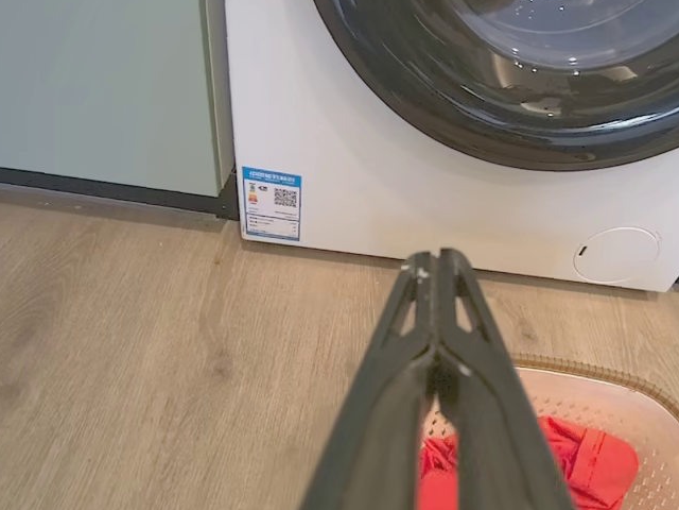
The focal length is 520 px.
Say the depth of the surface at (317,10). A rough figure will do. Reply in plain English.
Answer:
Close to 440 mm.
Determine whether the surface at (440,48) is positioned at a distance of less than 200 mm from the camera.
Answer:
No.
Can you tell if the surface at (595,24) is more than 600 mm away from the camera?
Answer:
No.
